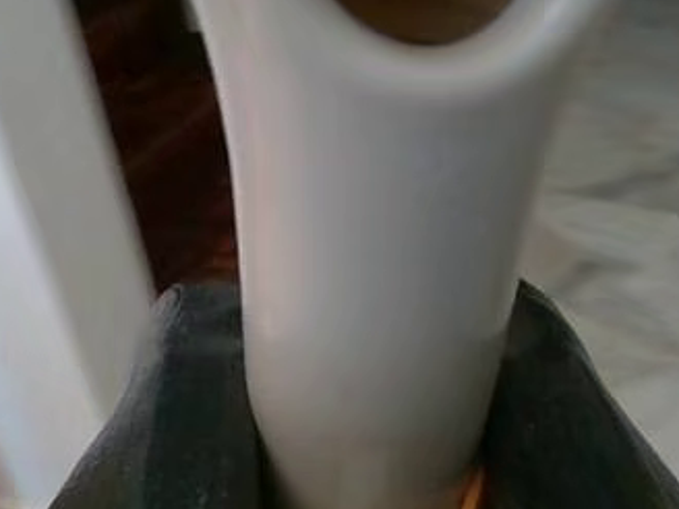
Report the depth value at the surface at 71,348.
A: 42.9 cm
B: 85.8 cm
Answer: B
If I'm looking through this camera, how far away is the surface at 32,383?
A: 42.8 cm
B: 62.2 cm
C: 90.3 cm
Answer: C
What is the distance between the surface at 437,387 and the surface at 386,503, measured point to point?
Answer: 1.2 cm
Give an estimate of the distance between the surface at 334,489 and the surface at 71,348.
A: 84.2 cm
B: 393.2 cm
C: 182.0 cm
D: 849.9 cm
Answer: A
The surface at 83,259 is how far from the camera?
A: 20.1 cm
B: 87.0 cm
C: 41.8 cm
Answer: B
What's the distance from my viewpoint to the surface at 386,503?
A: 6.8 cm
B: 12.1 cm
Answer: A
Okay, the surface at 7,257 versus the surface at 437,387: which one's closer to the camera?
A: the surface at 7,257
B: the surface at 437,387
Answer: B
